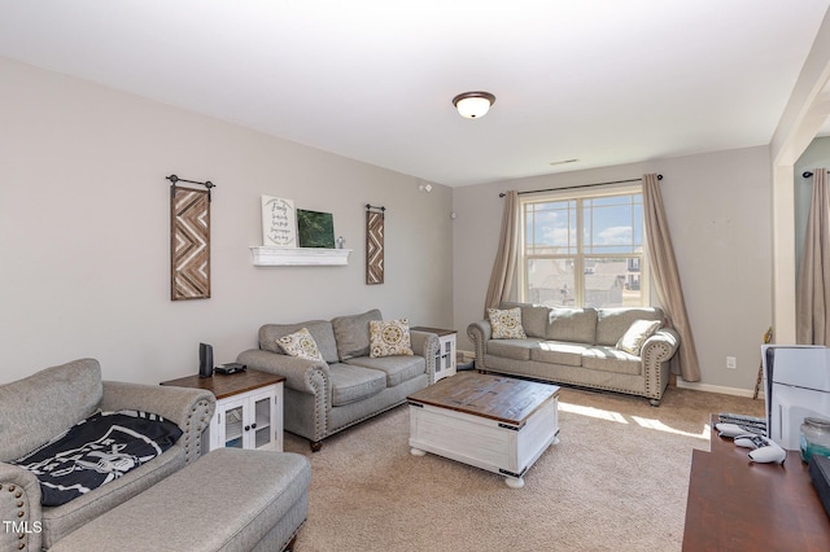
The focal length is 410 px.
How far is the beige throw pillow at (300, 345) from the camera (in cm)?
339.3
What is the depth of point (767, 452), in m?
1.283
